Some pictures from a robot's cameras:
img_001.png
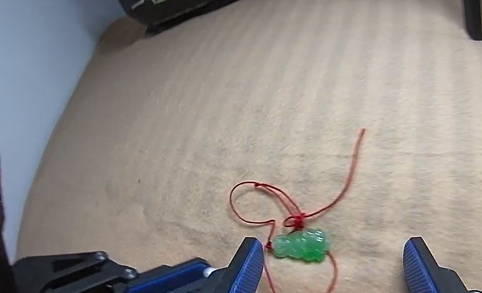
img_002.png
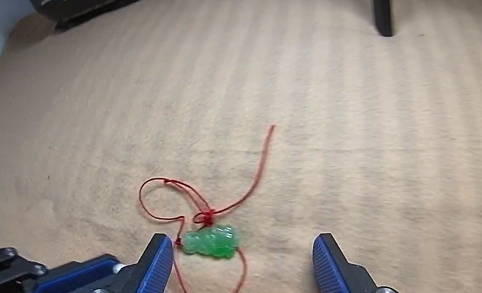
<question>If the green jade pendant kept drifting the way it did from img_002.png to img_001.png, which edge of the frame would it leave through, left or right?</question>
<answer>Right.</answer>
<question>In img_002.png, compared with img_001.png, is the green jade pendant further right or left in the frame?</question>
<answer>Left.</answer>
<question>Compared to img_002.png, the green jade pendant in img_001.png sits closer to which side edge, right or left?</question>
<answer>Right.</answer>
